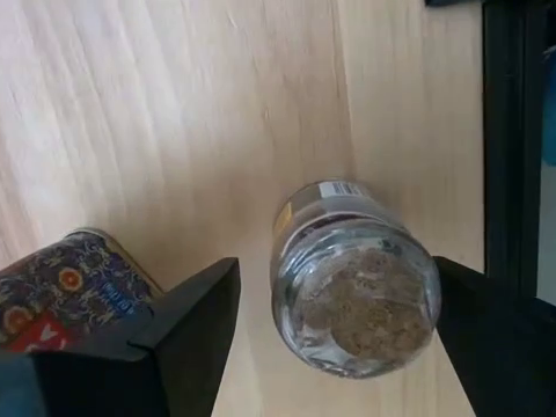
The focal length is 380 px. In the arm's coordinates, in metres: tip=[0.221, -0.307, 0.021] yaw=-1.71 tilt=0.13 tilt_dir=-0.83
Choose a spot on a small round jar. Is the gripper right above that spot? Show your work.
Small round jar: at (355, 294)
Where the gripper would land: (328, 277)
Error right in the picture ~ 0.001 m
Error up in the picture ~ 0.008 m (as if seen from straight overhead; perspective puts the point's pixel below the landing spot)
Picture right, in the arm's axes = (cos(yaw), sin(yaw)) = (cos(-1.71), sin(-1.71)) = (-0.139, -0.990)
Picture up, in the arm's axes = (-sin(yaw), cos(yaw)) = (0.990, -0.139)
Move = error right * picture right + error up * picture up = 0.001 * (-0.139, -0.990) + 0.008 * (0.990, -0.139) = (0.008, -0.002) m
Target = tip + move = (0.221, -0.307) + (0.008, -0.002) = (0.229, -0.309) m
Length of the move = sqrt(0.008**2 + (-0.002)**2) = 0.008 m
Lined up (within 0.02 m)? 0.008 < 0.02, so yes
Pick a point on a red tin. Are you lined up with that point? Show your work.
Red tin: at (36, 304)
Where the gripper would land: (328, 277)
Error right in the picture ~ -0.078 m
Error up in the picture ~ 0.000 m
Picture right, in the arm's axes = (cos(yaw), sin(yaw)) = (cos(-1.71), sin(-1.71)) = (-0.139, -0.990)
Picture up, in the arm's axes = (-sin(yaw), cos(yaw)) = (0.990, -0.139)
Move = error right * picture right + error up * picture up = -0.078 * (-0.139, -0.990) + 0.000 * (0.990, -0.139) = (0.011, 0.077) m
Target = tip + move = (0.221, -0.307) + (0.011, 0.077) = (0.232, -0.230) m
Length of the move = sqrt(0.011**2 + 0.077**2) = 0.078 m
Lined up (within 0.02 m)? 0.078 >= 0.02, so no
